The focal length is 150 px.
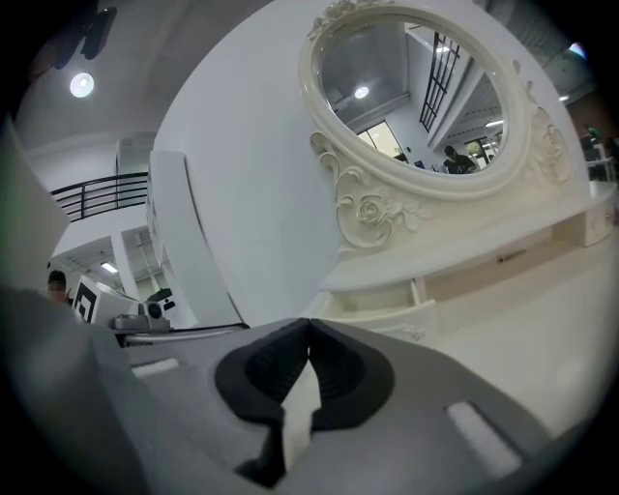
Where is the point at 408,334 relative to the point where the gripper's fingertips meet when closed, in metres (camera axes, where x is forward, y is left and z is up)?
(0.027, -0.119, -0.045)

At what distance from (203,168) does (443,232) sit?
1.068m

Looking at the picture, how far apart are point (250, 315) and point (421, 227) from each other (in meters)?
0.905

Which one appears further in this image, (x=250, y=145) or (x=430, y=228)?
(x=250, y=145)

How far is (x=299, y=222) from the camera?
449mm

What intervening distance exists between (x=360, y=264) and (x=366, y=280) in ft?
0.365

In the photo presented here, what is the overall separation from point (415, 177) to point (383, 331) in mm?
270

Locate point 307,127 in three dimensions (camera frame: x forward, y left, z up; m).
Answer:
(0.346, 0.010, 0.344)

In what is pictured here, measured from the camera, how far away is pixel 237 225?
0.614 m

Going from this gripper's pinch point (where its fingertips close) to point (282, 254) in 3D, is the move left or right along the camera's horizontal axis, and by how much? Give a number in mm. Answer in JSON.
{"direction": "left", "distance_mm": 93}

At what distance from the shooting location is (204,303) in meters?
0.719

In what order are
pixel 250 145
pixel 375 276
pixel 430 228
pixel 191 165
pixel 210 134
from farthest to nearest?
1. pixel 191 165
2. pixel 210 134
3. pixel 250 145
4. pixel 430 228
5. pixel 375 276

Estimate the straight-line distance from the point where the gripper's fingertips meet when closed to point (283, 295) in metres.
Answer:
0.505

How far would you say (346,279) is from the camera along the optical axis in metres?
0.252

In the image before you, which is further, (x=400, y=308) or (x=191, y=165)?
(x=191, y=165)

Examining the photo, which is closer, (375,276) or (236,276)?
(375,276)

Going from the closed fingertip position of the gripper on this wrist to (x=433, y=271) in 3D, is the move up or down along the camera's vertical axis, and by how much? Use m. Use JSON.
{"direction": "up", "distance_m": 0.021}

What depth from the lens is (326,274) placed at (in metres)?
0.450

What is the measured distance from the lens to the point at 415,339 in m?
0.131

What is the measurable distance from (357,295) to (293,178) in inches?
14.43

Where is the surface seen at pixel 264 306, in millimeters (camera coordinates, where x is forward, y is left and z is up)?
(682, 230, -295)

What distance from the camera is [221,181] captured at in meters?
0.597

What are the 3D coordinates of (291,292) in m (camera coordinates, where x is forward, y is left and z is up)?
(0.552, 0.074, -0.174)

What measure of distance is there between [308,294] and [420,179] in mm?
469

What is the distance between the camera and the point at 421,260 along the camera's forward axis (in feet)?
0.649

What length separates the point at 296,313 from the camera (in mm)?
574

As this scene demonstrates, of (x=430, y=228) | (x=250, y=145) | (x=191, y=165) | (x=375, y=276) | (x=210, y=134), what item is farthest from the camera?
(x=191, y=165)
